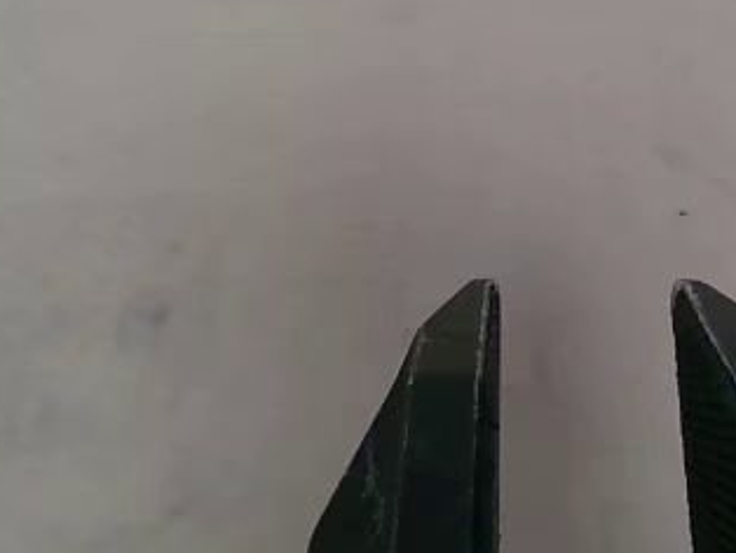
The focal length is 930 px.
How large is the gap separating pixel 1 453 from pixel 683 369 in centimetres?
9.2

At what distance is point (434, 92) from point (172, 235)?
0.179 feet

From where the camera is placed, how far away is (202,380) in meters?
0.14

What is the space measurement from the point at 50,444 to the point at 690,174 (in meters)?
0.12

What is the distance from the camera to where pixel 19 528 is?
130 mm

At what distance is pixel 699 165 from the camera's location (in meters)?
0.17

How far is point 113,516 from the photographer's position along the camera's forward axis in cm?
13.0

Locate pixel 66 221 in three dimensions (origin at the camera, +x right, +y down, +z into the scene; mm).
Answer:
(-46, -9, 149)

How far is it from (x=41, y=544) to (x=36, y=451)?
1.2 centimetres

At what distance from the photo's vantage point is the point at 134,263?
146mm

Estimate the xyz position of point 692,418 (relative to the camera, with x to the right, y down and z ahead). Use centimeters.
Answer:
(3.1, 1.4, 8.8)

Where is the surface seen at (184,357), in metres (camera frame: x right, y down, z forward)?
(-0.026, 0.011, 0.140)

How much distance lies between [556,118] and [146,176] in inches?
2.92

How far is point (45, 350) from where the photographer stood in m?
0.14

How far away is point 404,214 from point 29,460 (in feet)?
0.21

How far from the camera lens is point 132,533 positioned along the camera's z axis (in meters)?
0.13

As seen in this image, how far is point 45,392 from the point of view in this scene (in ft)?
0.45

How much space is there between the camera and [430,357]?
0.272ft
